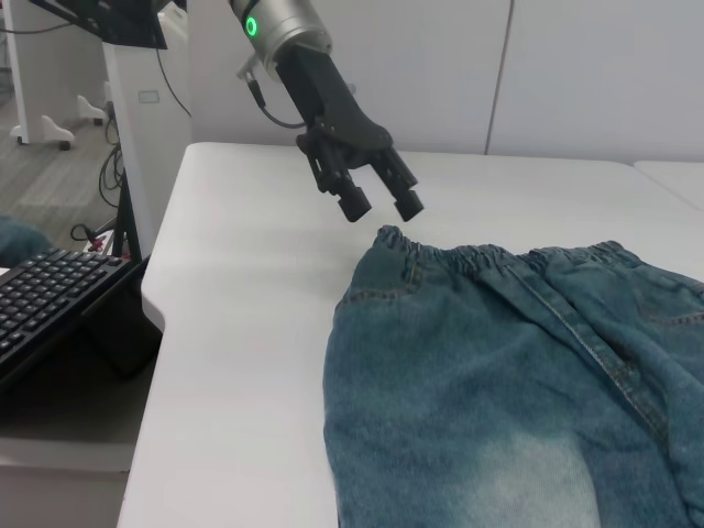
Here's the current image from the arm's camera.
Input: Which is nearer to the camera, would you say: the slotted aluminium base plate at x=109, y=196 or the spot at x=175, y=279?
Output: No slotted aluminium base plate in this image.
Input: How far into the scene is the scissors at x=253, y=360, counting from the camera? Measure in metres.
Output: Not in this picture.
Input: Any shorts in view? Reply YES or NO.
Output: YES.
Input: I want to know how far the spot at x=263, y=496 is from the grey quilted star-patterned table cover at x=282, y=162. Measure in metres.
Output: Grey quilted star-patterned table cover not found.
